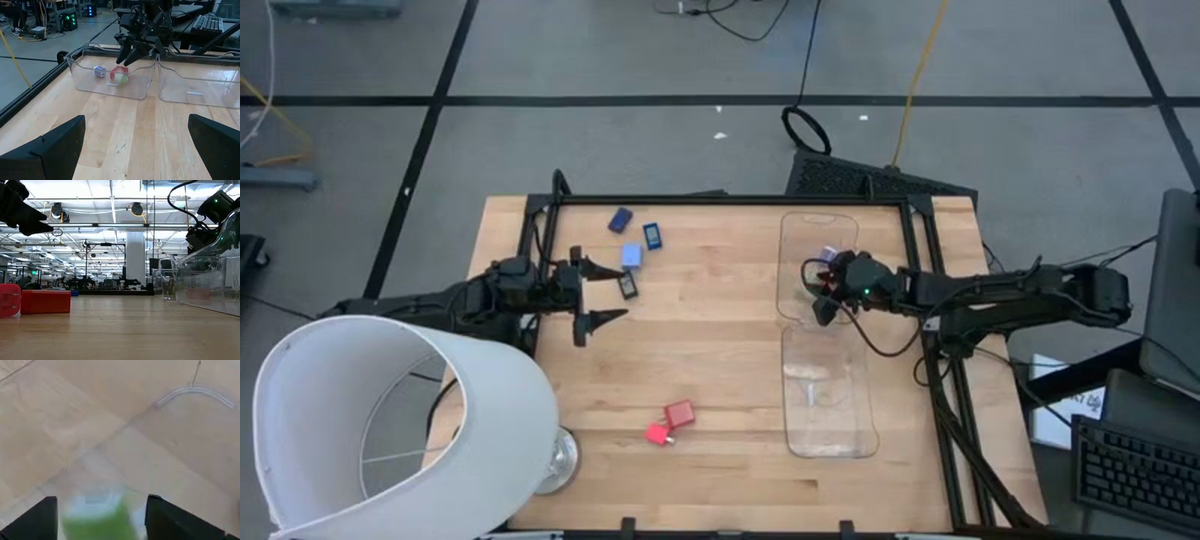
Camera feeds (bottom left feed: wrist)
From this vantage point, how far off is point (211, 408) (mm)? 228
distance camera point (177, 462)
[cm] 20.5
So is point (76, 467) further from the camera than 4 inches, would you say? yes
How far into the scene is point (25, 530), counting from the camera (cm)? 7.2
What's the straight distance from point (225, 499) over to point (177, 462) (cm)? 3.7
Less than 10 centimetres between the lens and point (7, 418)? no
